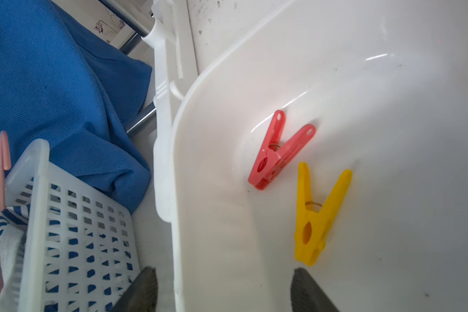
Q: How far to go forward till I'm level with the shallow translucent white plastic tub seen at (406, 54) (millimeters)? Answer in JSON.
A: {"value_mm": 85}
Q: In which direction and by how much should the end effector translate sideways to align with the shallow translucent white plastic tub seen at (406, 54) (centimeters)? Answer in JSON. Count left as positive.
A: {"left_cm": -10.8}
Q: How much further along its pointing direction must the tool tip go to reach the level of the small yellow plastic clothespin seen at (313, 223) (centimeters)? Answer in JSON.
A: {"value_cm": 4.1}
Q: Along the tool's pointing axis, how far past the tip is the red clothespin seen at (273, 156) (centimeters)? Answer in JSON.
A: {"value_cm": 8.2}
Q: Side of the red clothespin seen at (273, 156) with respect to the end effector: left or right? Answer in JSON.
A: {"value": "right"}
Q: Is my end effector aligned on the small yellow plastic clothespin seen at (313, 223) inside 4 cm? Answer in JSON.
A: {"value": false}
